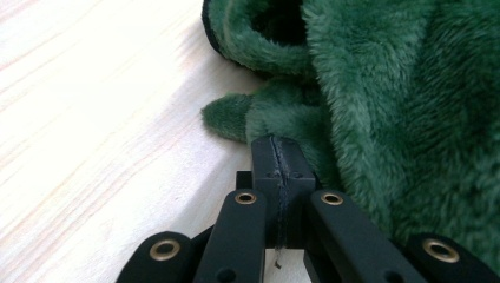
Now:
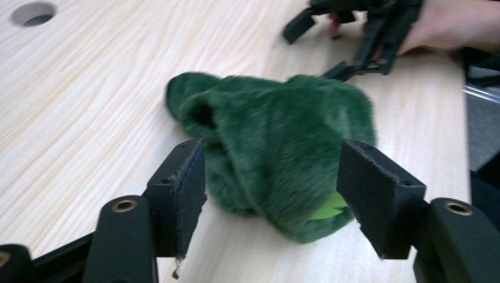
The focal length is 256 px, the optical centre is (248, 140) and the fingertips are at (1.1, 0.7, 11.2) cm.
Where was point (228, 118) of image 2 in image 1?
[333, 14]
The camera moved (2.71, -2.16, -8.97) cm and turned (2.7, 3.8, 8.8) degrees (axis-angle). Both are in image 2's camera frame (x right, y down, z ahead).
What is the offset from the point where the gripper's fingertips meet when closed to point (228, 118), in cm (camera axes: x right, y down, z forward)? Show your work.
Same point in image 1: (333, 14)
Lens distortion: small
Without the rotation = (333, 14) rotated by (-2.7, -3.8, -8.8) degrees = (295, 21)
Shift in y = 21 - 118 = -97 px
Pixels from centre = 21 - 140 = -119 px
Depth = (focal length * move down - pixels from centre * move ahead) / shift = (256 * (-2.16) - (-119) * (-8.97)) / (-97) = (-552.96 - 1067.43) / (-97) = -1620.39 / (-97) = 16.7 cm
Right of the camera = (x - centre x) * depth / focal length = (228 - 248) * 16.7 / 256 = -1.3 cm
Down from the camera = (y - centre y) * depth / focal length = (118 - 140) * 16.7 / 256 = -1.4 cm
From the fingertips = (right, down, depth) - fingertips = (-1.3, -1.4, 16.7) - (1.1, 0.7, 11.2) = (-2.4, -2.1, 5.5) cm
Between the fingers? no
